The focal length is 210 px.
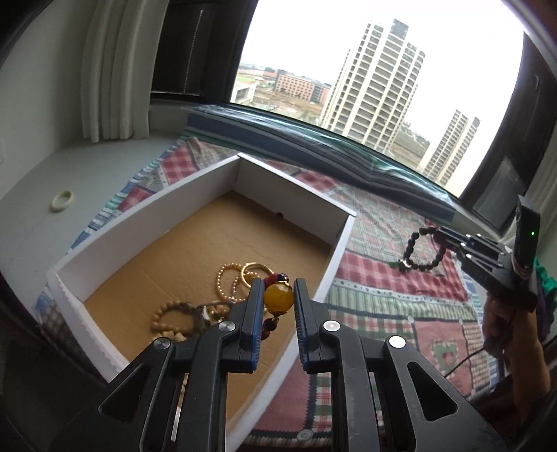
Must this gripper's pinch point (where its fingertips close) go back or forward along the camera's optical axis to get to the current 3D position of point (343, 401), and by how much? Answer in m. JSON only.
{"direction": "back", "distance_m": 0.089}

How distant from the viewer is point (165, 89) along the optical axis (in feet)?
2.355

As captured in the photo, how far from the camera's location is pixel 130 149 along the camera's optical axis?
0.587 m

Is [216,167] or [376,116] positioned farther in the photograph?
[376,116]

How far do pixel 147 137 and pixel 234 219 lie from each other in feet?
1.842

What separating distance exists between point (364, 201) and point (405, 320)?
43.7 centimetres

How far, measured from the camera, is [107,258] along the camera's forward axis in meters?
0.262

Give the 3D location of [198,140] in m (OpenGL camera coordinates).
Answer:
(-0.258, 0.294, -0.633)

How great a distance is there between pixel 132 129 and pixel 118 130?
58mm

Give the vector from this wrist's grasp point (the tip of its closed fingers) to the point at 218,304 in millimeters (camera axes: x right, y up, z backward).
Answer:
(-90, -81, -182)

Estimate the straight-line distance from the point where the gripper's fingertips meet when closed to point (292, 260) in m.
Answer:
0.305

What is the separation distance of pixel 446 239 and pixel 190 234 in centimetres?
44.5

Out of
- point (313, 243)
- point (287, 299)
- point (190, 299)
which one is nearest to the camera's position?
point (287, 299)

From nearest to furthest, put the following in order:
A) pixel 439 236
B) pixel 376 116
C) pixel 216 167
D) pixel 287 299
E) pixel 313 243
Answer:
1. pixel 287 299
2. pixel 439 236
3. pixel 216 167
4. pixel 313 243
5. pixel 376 116

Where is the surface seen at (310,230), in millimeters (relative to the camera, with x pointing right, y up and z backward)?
(81, 0, -505)

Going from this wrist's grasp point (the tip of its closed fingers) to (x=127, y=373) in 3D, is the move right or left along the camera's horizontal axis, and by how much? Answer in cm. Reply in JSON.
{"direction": "left", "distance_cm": 4.8}

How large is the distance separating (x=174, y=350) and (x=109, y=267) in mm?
319

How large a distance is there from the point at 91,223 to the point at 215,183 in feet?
1.022

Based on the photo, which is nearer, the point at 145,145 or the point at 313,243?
the point at 313,243

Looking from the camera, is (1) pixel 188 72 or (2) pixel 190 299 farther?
(1) pixel 188 72

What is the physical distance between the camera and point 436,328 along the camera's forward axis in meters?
0.383

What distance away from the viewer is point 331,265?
1.040 ft

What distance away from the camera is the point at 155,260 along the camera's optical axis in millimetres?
339

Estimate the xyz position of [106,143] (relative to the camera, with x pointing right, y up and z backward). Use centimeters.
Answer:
(-65.1, 33.0, -57.8)

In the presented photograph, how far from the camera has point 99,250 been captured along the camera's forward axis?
0.239m

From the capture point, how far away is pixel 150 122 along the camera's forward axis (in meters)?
0.688

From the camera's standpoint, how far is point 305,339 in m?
0.071
